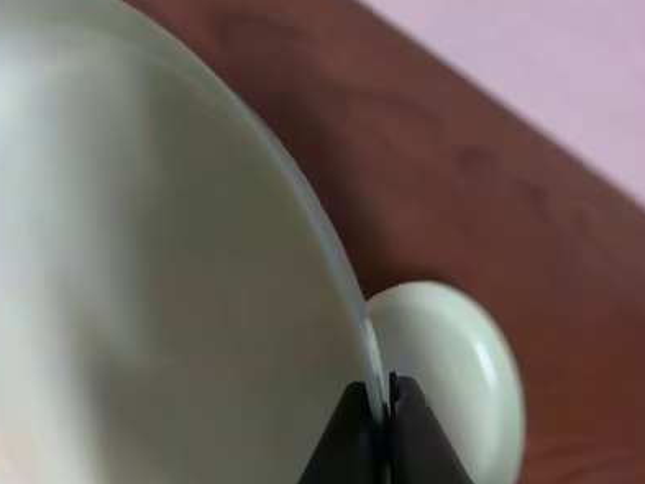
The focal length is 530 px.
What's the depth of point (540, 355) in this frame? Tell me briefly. Point (540, 355) has a depth from the camera of 47.9 centimeters.
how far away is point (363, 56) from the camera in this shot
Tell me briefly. Point (363, 56) appears at a camera distance of 46.0 centimeters.
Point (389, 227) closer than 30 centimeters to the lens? no
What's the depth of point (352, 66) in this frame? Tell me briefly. Seen from the camera, point (352, 66) lies at a depth of 45.1 centimeters.
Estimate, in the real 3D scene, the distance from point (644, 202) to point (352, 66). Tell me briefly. The distance of point (644, 202) from point (352, 66) is about 41.9 centimeters.
